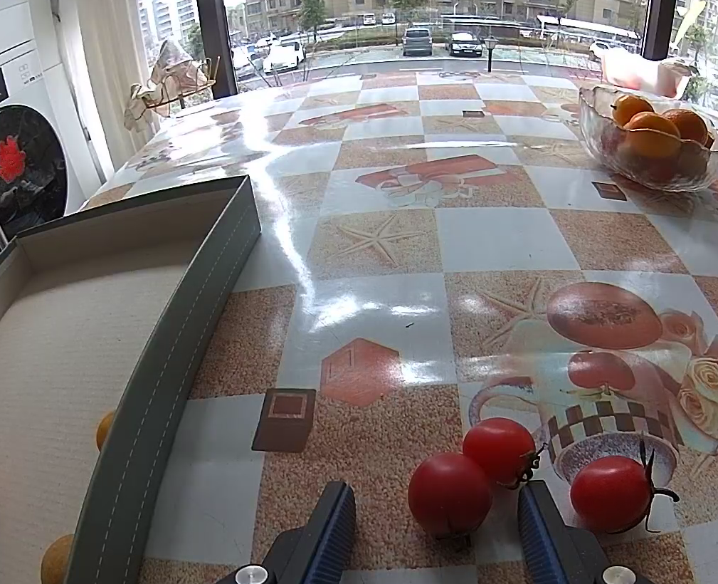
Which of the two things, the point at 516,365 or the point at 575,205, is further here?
the point at 575,205

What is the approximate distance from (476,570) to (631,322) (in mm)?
124

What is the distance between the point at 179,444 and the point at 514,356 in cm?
12.9

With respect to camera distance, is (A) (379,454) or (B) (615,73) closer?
(A) (379,454)

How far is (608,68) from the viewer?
51.02 inches

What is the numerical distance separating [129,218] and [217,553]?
0.21 m

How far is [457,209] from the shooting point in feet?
0.80

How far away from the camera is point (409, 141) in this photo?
0.34m

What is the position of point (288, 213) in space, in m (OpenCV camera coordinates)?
(-0.043, -0.048, 0.263)

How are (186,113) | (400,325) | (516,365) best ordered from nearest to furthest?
1. (516,365)
2. (400,325)
3. (186,113)

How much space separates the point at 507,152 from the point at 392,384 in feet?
0.76

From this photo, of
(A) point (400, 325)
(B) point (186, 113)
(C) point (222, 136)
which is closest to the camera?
(A) point (400, 325)

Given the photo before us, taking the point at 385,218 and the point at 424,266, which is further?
the point at 385,218

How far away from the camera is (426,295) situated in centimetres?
18.7

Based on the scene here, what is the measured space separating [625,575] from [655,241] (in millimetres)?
209

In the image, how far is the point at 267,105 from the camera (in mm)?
495

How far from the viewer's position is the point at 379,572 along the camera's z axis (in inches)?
4.00

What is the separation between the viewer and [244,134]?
41.4cm

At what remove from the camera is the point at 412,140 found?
337 millimetres

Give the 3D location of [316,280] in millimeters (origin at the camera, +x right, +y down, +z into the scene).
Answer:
(-20, -5, 205)

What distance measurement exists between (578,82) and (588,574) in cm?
60.5

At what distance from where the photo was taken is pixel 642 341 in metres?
0.15

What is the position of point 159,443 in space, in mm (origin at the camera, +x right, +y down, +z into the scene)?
(-71, 48, 136)
